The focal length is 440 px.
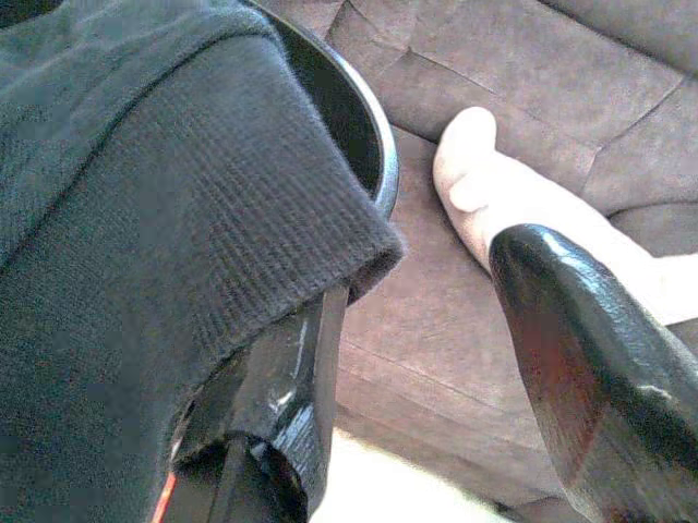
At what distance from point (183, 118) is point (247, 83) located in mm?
15

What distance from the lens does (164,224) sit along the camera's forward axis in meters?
0.083

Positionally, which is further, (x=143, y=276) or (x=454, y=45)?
(x=454, y=45)

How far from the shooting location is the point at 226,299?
0.066 m

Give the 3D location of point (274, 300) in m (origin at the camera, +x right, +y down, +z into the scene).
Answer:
(-0.011, 0.006, 0.063)

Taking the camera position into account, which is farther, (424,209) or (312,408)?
(424,209)

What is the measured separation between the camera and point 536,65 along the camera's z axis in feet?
2.488

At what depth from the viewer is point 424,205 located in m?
0.662

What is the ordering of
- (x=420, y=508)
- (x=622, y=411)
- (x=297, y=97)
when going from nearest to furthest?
(x=622, y=411) < (x=297, y=97) < (x=420, y=508)

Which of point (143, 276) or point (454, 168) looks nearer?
point (143, 276)

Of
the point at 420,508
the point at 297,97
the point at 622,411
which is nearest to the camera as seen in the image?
the point at 622,411

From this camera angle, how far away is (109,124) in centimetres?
9.2

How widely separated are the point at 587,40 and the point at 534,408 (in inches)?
33.83

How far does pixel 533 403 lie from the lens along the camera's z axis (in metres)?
0.082

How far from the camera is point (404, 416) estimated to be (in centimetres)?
61.1

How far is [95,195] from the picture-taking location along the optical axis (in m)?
0.093

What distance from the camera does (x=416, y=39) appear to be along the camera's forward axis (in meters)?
0.768

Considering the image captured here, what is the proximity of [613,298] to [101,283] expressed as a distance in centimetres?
9.4

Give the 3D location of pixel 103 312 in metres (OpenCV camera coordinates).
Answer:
(-0.050, 0.011, 0.091)

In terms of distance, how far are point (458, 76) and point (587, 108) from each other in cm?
23.6

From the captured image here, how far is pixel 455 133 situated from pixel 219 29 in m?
0.680

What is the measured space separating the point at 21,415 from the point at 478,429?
57.7 cm

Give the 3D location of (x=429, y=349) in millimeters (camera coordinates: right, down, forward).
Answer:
(101, 114, 556)
